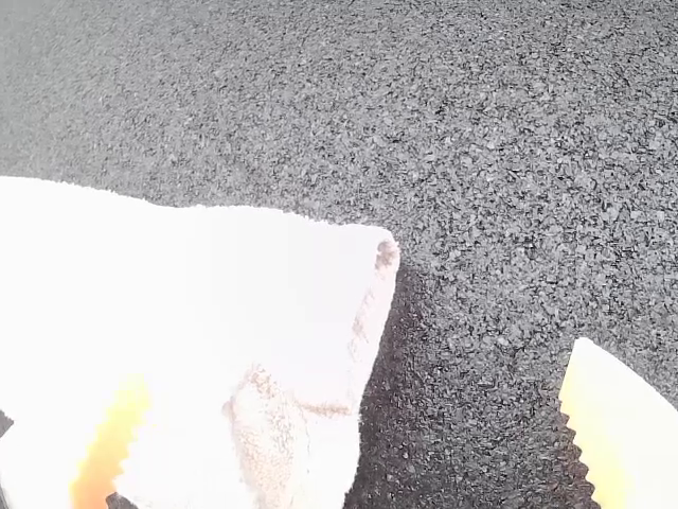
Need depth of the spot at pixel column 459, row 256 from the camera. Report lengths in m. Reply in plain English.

Approximately 0.154m.

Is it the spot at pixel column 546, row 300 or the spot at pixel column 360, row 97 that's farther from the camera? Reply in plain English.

The spot at pixel column 360, row 97, it's more distant.

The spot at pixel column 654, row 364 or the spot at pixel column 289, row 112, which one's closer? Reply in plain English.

That would be the spot at pixel column 654, row 364.

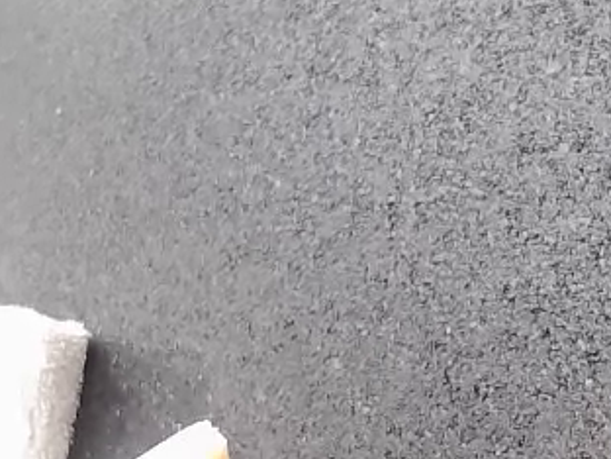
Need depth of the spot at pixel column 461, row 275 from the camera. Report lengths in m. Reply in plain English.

Approximately 0.214m.

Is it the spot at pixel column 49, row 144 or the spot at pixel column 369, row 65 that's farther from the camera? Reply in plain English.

The spot at pixel column 49, row 144, it's more distant.

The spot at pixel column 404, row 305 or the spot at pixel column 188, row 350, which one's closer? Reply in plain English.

That would be the spot at pixel column 404, row 305.

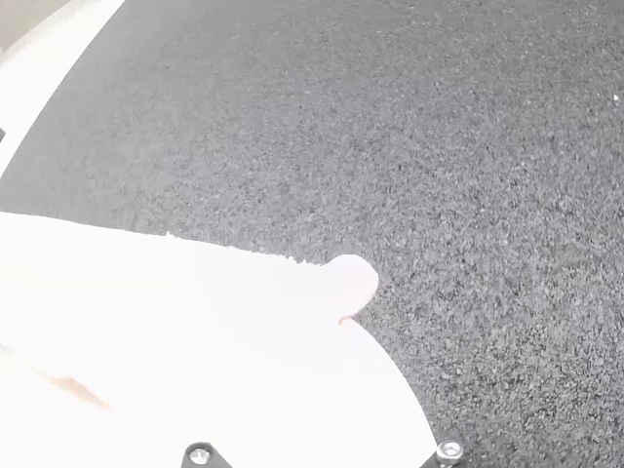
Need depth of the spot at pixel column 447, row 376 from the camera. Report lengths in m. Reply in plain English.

Approximately 0.203m.

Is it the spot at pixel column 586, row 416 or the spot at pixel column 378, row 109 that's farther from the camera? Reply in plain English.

The spot at pixel column 378, row 109, it's more distant.

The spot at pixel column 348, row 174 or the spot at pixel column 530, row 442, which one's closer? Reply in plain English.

That would be the spot at pixel column 530, row 442.

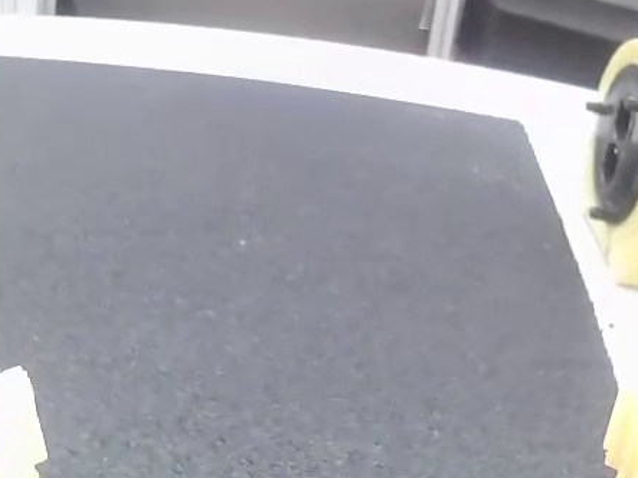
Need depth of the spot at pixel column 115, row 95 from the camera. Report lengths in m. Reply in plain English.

Approximately 0.777m.

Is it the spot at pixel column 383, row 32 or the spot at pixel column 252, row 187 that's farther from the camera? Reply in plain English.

The spot at pixel column 383, row 32, it's more distant.

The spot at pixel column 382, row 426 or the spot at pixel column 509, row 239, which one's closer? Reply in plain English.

That would be the spot at pixel column 382, row 426.

